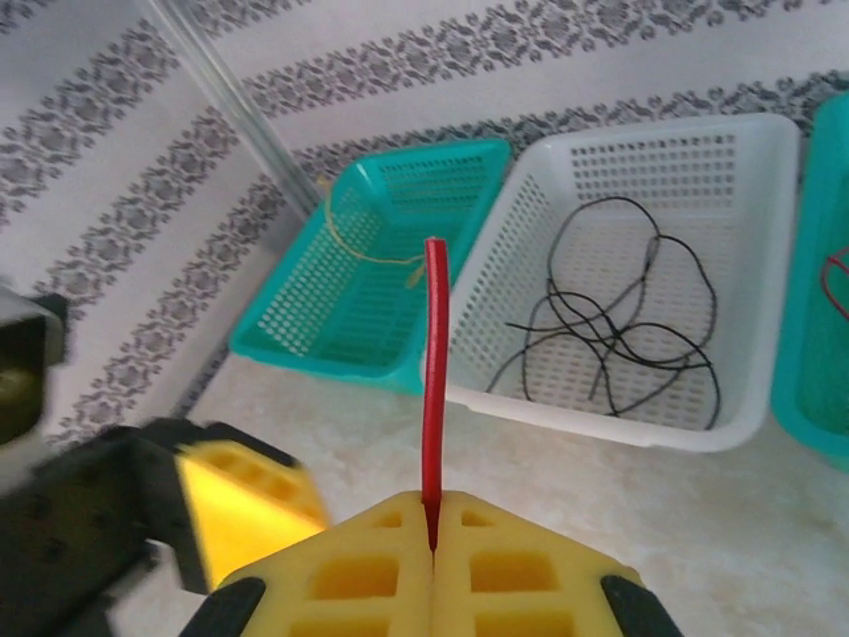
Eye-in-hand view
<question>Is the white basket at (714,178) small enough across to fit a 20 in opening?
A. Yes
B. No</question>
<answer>A</answer>
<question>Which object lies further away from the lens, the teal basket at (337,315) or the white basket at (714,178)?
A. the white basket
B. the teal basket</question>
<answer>B</answer>
